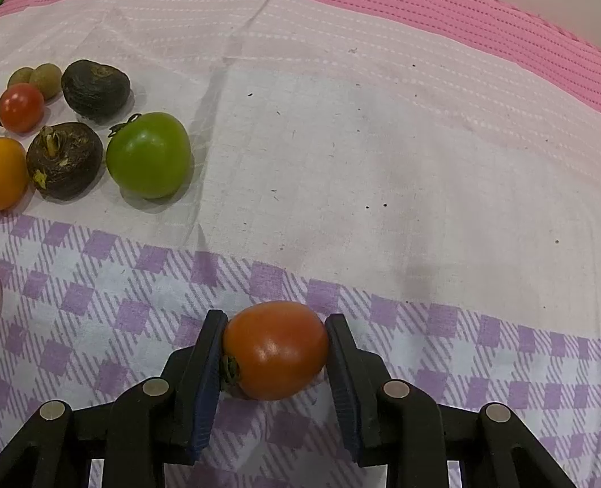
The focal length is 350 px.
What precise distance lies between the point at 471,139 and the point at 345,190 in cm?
9.5

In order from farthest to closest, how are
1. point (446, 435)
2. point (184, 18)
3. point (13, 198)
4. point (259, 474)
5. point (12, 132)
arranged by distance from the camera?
point (184, 18), point (12, 132), point (13, 198), point (259, 474), point (446, 435)

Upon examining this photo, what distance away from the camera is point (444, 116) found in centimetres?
19.1

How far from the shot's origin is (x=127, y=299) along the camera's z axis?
124mm

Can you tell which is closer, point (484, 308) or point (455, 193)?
point (484, 308)

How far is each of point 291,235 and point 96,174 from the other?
98 millimetres

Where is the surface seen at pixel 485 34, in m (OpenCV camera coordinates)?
(0.186, -0.201, 0.262)

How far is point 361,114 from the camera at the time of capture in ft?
0.592

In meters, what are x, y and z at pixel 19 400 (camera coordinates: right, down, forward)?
(-0.113, 0.066, 0.097)

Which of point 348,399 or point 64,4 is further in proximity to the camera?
point 64,4

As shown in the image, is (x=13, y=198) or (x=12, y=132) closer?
(x=13, y=198)

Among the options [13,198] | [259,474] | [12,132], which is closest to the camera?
[259,474]

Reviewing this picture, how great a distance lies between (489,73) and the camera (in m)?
0.229

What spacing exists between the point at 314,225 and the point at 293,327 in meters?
0.056

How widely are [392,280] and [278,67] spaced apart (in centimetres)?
14.1

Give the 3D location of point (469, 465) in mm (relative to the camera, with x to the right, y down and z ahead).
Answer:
(43, 55, 67)

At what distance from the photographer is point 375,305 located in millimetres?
135

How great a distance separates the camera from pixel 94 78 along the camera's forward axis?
144 mm

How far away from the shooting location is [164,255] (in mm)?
134

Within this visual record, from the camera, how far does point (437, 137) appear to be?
0.181 metres

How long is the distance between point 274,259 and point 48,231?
107mm

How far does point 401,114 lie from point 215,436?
0.184m

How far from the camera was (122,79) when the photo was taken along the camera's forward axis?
0.516 ft
